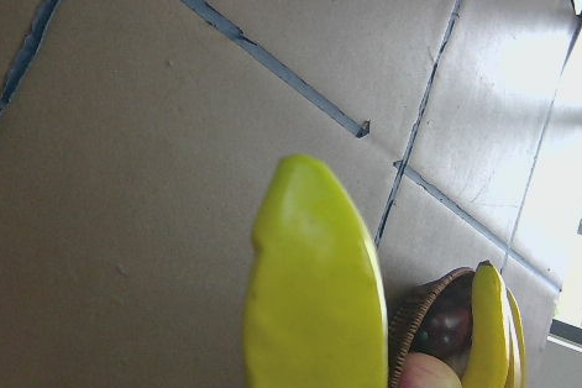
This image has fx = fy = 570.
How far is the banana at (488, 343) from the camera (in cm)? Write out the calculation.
Real span ≈ 3.7 cm
Edges: (472, 342), (509, 346)
Span in the image = √((509 - 472)² + (346 - 342)²) = 37 px
Depth = focal length · real span / span in the image = 570 · 3.7 / 37 = 57.0 cm
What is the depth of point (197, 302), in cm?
39.4
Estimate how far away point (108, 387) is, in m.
0.348
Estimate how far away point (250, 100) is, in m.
0.400
